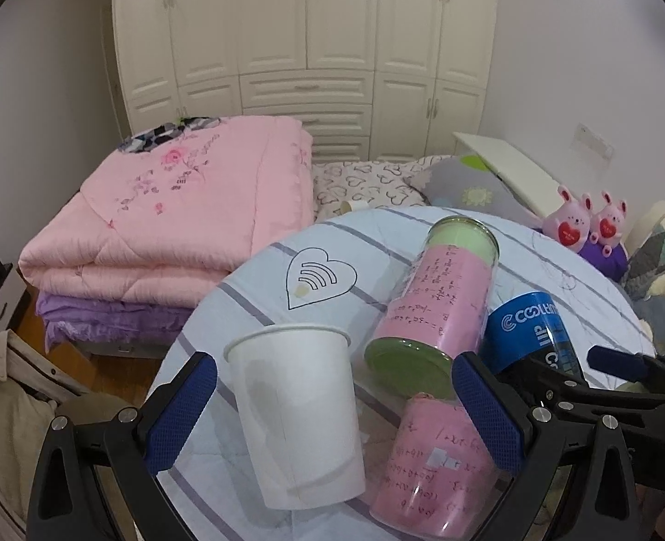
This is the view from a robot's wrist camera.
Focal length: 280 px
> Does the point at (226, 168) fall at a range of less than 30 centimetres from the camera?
Nope.
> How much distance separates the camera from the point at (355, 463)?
10.9 centimetres.
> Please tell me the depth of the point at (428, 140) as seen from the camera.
169.3 centimetres.
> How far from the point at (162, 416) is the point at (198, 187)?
73.2 centimetres.
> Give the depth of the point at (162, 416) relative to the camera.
6.6 centimetres.
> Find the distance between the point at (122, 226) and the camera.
54.4 centimetres.
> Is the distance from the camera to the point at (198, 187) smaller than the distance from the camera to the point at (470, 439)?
Nope.
